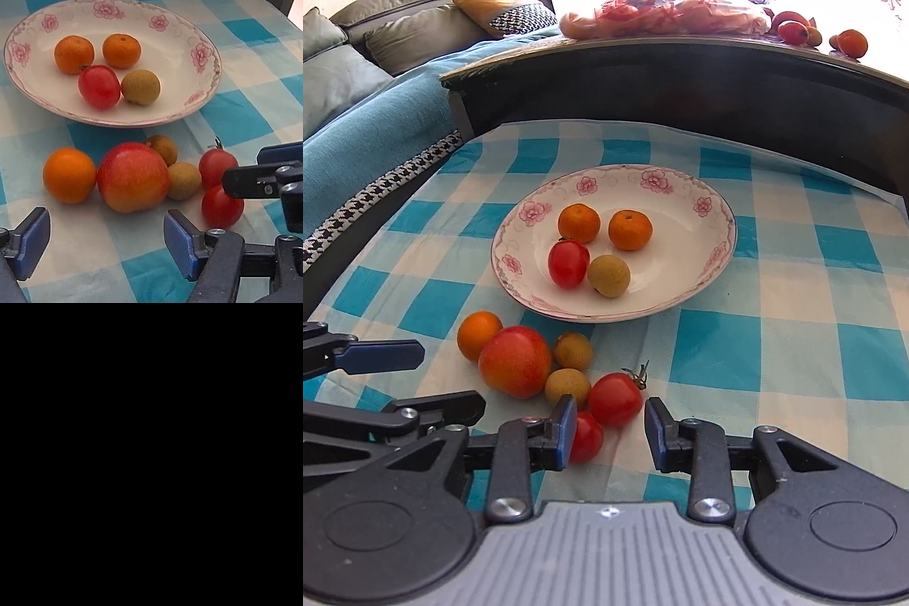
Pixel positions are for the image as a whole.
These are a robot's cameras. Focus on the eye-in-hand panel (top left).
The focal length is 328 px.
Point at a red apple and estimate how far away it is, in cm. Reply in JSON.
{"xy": [133, 178], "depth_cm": 18.6}
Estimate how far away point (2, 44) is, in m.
0.312
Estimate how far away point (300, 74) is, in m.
0.317
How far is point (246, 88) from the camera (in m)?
0.297
